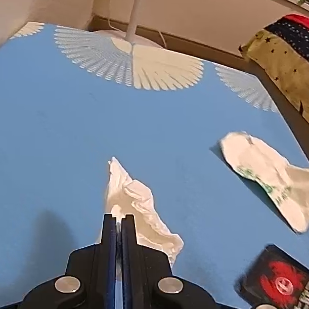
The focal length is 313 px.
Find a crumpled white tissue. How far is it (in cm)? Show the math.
Position in the image: (145, 216)
Opposite edges: (108, 181), (180, 251)
Apparent size = √((180 − 108)² + (251 − 181)²) = 100 px
Actual size ≈ 5.2 cm
Distance from the camera = focal length × actual size / apparent size = 313 × 5.2 / 100 = 16.3 cm
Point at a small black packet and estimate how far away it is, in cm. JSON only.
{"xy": [284, 284], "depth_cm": 22.0}
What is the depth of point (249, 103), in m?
0.473
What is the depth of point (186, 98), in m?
0.440
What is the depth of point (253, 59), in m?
1.103
